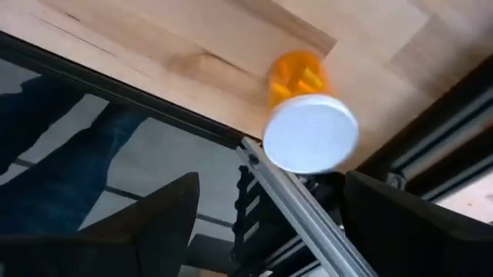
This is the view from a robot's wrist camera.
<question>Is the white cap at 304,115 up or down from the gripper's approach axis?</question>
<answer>You'd move up.</answer>
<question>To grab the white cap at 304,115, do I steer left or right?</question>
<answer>Going by the photo, right.</answer>
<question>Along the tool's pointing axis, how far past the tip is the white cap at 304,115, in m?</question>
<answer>Roughly 0.010 m ahead of the tips.</answer>
